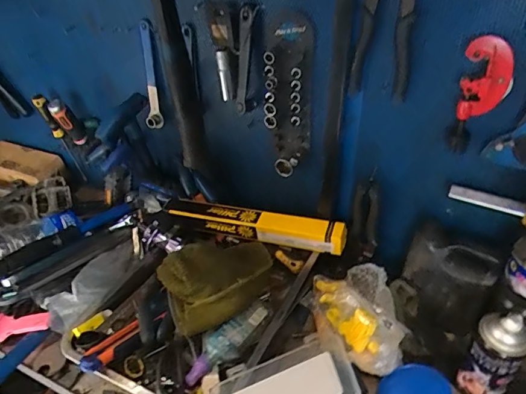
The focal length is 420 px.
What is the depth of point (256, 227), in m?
0.76
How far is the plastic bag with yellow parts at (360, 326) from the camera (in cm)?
68.0
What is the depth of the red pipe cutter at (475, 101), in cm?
52.5
